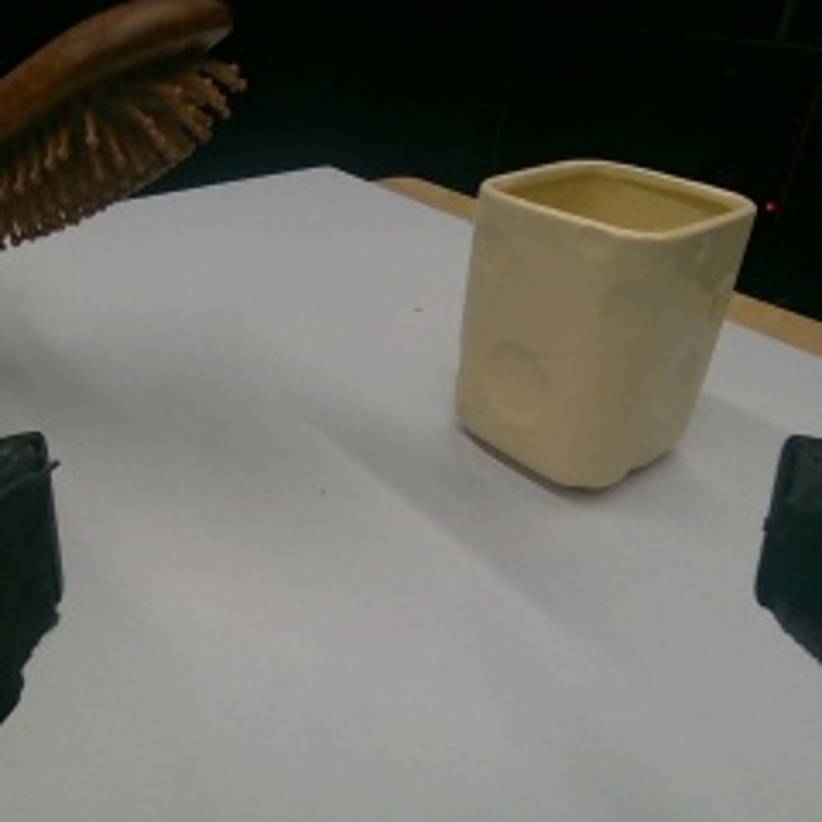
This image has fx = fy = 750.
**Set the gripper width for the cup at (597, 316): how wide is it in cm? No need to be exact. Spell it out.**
Ten centimetres.

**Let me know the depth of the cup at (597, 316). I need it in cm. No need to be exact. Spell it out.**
Twenty-five centimetres.

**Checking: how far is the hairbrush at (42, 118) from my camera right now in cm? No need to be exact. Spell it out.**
Twenty-two centimetres.

